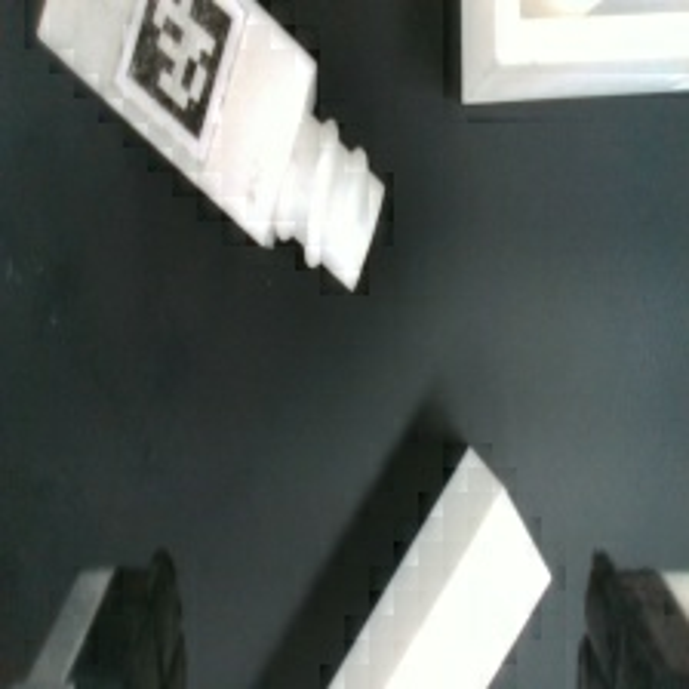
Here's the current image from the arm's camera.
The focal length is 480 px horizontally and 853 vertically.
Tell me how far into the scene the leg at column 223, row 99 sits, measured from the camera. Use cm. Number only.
12.5
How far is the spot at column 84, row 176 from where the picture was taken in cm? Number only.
15.1
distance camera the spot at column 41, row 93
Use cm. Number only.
14.9
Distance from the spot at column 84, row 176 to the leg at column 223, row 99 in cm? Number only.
5.7
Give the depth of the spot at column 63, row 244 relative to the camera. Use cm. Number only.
15.2
